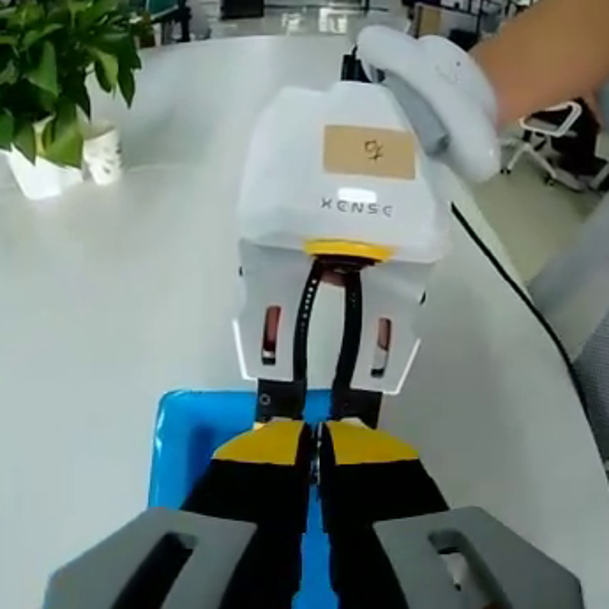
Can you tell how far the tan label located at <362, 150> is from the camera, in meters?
0.100 meters
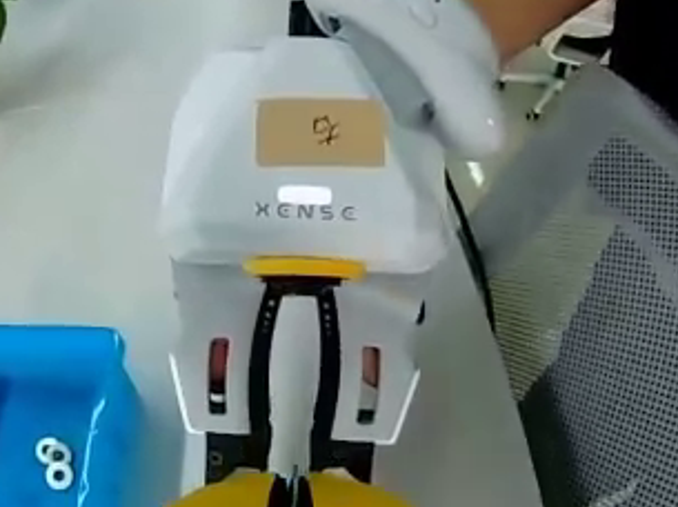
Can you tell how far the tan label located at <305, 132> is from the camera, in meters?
0.090 meters
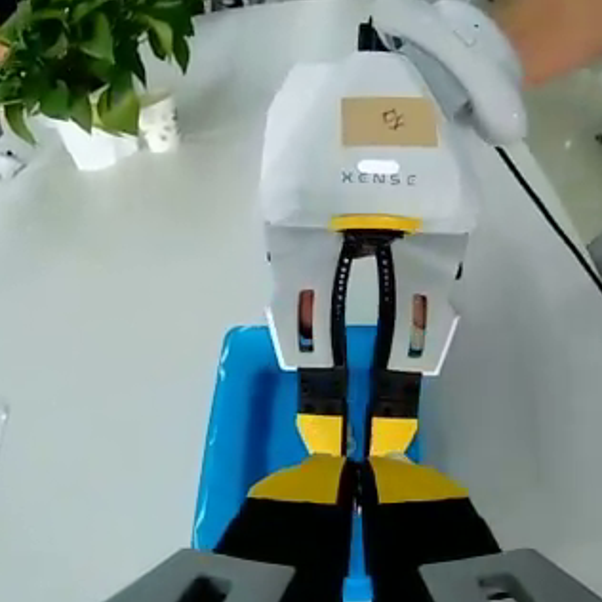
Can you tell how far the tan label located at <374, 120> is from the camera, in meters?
0.101 meters
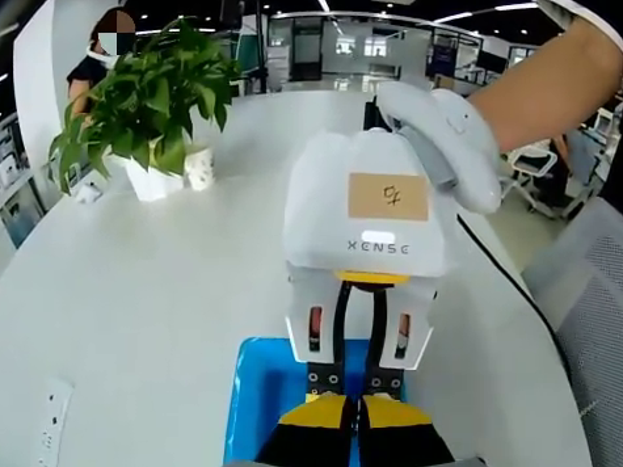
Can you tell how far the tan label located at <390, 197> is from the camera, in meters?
0.084 meters
